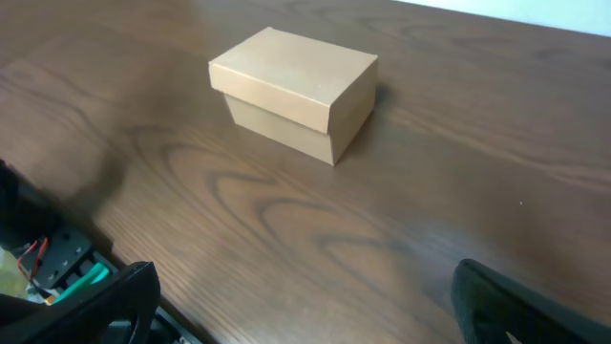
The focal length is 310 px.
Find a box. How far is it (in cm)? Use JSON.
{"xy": [296, 81], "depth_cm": 39.0}
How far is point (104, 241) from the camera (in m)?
0.429
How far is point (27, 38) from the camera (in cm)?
82.0
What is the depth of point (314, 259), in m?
0.376
